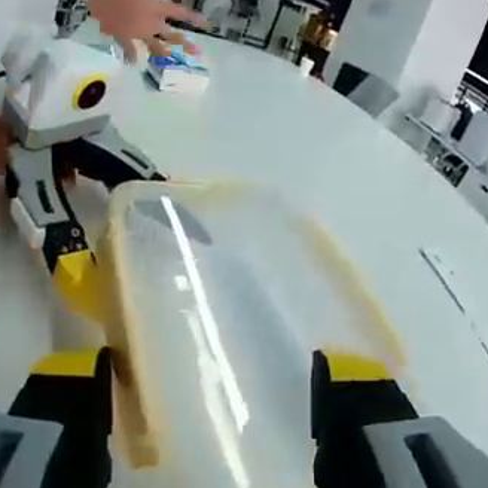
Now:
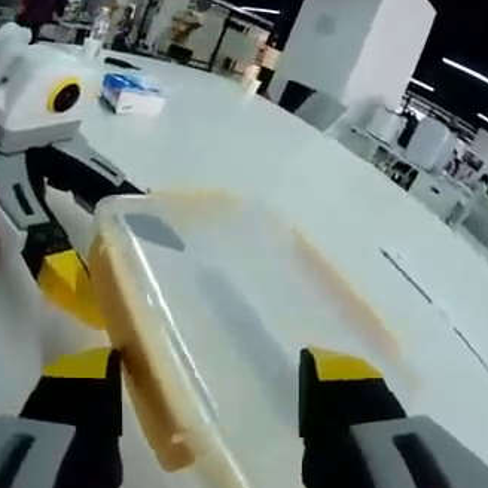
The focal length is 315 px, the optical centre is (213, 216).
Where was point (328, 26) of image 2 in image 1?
[383, 9]
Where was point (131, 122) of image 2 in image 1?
[173, 100]
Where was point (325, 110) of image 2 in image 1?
[378, 96]
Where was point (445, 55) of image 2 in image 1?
out of view
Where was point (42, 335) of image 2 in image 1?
[55, 319]
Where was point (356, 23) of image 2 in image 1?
[412, 8]
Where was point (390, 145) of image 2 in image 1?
[443, 136]
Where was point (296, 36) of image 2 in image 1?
[352, 18]
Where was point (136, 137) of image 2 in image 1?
[176, 118]
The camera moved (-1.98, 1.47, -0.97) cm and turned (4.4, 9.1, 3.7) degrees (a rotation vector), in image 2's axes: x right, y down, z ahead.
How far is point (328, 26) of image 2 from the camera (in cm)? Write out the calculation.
Match in image 1: (383, 9)
Lens distortion: too large to triangulate
Depth by eye ≈ 278.0 cm
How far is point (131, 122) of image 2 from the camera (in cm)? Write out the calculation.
Match in image 1: (173, 100)
Lens distortion: too large to triangulate
Depth by eye ≈ 56.8 cm
